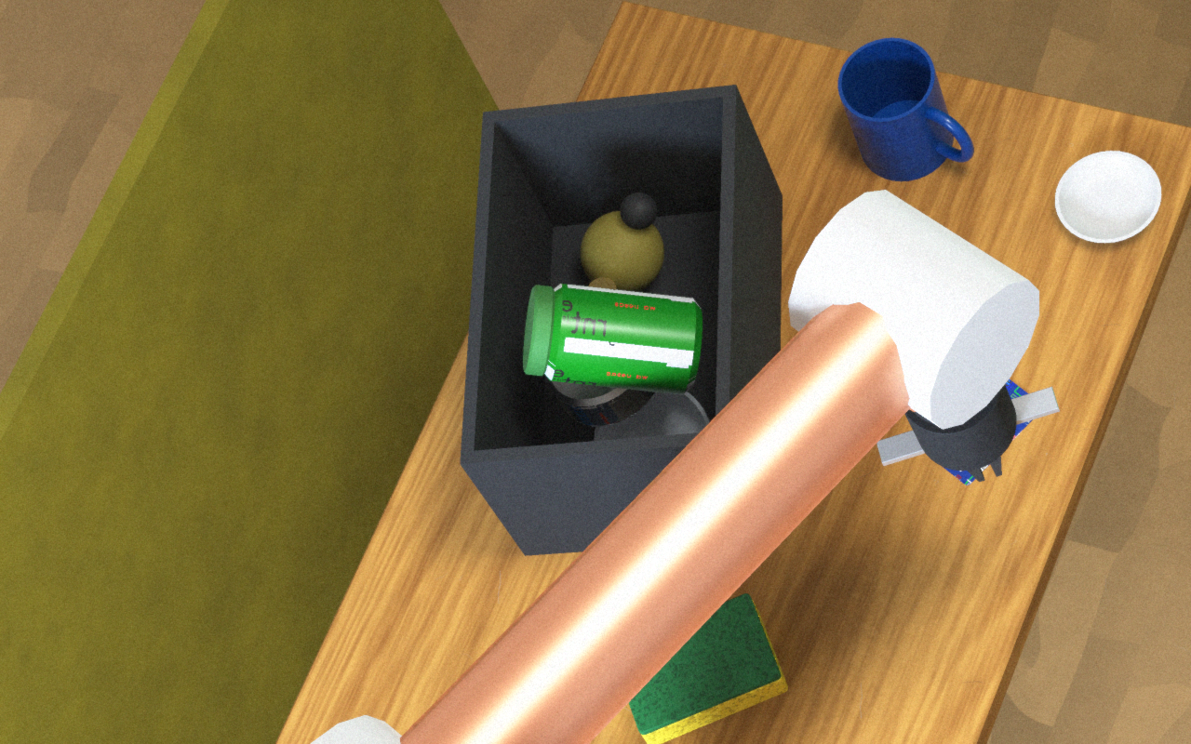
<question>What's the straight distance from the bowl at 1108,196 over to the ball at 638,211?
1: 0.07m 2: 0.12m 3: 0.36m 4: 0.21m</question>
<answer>3</answer>
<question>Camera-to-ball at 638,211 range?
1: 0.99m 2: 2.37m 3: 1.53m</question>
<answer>2</answer>
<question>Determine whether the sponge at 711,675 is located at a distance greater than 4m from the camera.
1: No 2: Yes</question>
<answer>1</answer>
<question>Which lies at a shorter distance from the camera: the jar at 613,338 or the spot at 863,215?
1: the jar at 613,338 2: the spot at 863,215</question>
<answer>2</answer>
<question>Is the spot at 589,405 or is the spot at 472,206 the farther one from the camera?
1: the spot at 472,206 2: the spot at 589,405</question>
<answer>1</answer>
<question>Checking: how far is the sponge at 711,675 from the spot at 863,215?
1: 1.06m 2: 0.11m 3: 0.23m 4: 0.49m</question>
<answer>4</answer>
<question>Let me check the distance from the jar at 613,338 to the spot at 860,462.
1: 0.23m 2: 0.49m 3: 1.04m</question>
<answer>1</answer>
